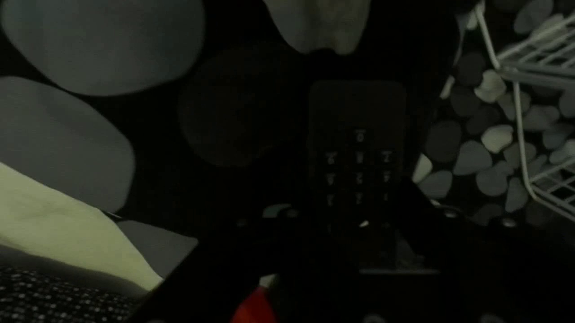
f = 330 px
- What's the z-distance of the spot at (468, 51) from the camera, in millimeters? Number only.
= 377
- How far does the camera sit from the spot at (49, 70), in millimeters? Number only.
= 223
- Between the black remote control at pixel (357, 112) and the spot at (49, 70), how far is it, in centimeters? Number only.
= 21.1
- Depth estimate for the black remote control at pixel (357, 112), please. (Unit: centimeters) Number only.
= 14.6
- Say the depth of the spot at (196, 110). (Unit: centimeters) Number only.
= 25.5
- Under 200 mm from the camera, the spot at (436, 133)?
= no
